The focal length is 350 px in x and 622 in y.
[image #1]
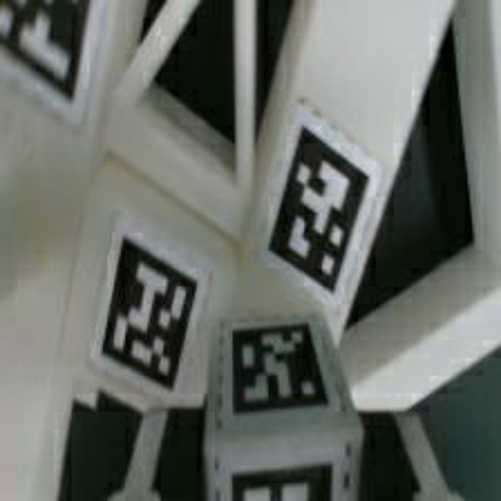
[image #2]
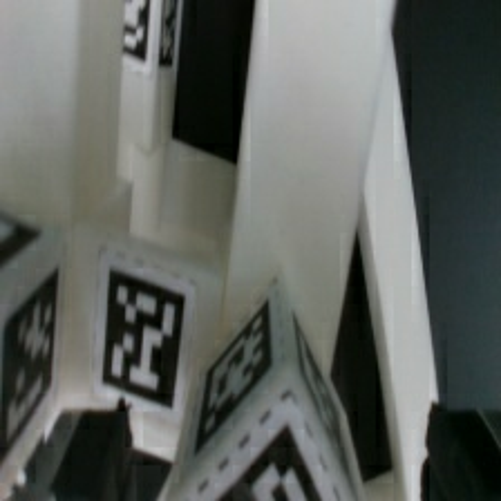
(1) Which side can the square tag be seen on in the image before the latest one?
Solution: left
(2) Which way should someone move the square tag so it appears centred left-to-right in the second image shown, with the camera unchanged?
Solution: right
